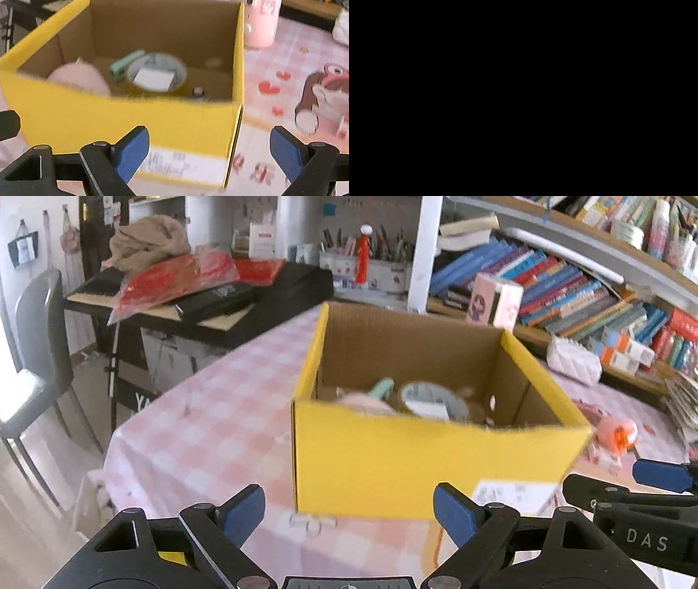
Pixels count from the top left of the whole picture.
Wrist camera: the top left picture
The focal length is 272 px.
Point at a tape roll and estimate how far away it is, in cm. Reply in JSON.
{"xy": [156, 76], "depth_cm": 35.5}
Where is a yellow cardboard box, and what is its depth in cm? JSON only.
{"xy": [116, 119], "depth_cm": 20.8}
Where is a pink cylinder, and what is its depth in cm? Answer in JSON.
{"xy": [261, 0], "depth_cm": 43.8}
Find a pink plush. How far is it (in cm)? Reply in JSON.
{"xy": [80, 76], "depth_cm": 27.9}
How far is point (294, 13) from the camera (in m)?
0.638
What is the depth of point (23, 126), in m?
0.242
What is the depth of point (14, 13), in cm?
112.3
